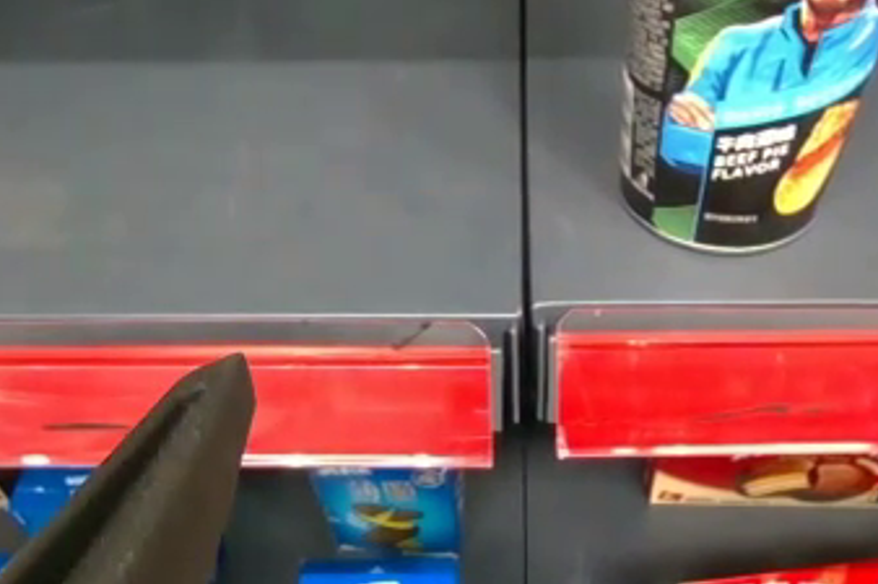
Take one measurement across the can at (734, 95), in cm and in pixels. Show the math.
Real span ≈ 6.6 cm
Edges: (623, 90), (857, 101)
Span in pixels = √((857 − 623)² + (101 − 90)²) = 234 px
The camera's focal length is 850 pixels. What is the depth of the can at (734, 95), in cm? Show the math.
Distance from the camera = focal length × real span ÷ span in pixels = 850 × 6.6 ÷ 234 = 24.0 cm
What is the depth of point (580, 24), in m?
0.35
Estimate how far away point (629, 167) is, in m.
0.27
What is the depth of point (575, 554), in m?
0.64
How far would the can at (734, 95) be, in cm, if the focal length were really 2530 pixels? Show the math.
Distance from the camera = focal length × real span ÷ span in pixels = 2530 × 6.6 ÷ 234 = 71.4 cm
